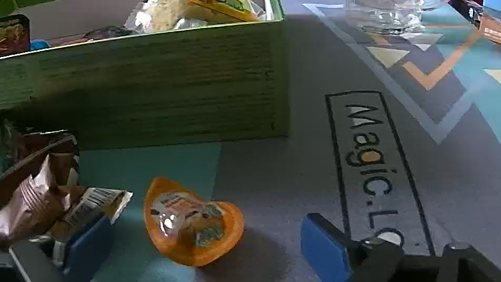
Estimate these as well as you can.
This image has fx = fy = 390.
> Exceeds 2 centimetres in width: the orange jelly cup at <194, 222>?
Yes
> Checking: how far is the counter at <466, 177> from my camera right now (cm)? Just the number.
16.3
> What's the z-distance of the orange jelly cup at <194, 222> from the camera (cm)? Just the number.
14.4
